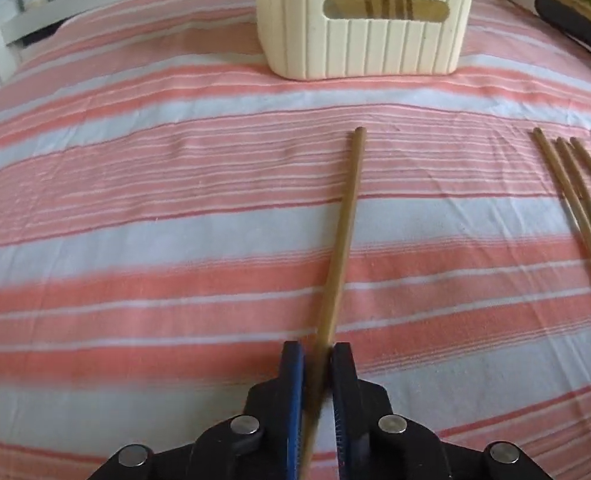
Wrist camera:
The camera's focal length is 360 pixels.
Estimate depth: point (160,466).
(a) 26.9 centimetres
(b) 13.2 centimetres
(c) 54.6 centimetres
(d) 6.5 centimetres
d

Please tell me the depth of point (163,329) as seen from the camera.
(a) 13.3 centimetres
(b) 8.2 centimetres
a

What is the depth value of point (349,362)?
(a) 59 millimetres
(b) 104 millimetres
b

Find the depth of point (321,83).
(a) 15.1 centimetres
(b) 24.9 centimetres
b

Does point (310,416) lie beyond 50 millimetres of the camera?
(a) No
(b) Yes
b

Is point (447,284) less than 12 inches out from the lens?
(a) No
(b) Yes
b

